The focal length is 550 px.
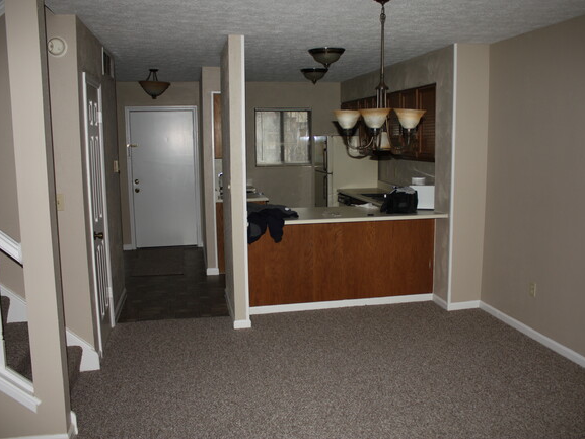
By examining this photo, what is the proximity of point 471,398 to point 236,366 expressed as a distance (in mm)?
1613

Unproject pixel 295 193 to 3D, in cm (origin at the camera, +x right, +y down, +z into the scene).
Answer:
(5, -40, 819)

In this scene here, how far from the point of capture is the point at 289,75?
6978 millimetres

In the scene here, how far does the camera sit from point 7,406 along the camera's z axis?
2815 millimetres

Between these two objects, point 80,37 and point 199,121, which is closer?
point 80,37

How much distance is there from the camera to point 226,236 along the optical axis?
520 cm

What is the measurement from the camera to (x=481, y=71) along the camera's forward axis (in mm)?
4788

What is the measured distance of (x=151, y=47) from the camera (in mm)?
4784

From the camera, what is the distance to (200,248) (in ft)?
26.3

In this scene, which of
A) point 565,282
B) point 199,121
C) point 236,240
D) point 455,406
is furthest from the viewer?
point 199,121

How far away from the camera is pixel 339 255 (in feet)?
16.9

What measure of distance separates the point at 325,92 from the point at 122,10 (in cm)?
479

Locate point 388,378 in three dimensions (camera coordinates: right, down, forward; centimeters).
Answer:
(65, 107, 367)

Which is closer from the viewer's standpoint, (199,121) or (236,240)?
(236,240)

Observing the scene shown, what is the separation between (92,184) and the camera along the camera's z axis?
4105 millimetres

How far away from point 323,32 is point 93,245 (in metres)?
2.36

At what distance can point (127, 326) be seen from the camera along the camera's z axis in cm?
475

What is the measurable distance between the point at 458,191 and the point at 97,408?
11.2 feet

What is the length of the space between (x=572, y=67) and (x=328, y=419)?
2888 mm

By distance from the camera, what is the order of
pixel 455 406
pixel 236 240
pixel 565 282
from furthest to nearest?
pixel 236 240 > pixel 565 282 > pixel 455 406

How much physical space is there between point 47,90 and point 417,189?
3.59 meters

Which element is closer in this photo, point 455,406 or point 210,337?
point 455,406

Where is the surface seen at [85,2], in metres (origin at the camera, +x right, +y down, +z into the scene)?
(-1.24, -1.31, 3.31)
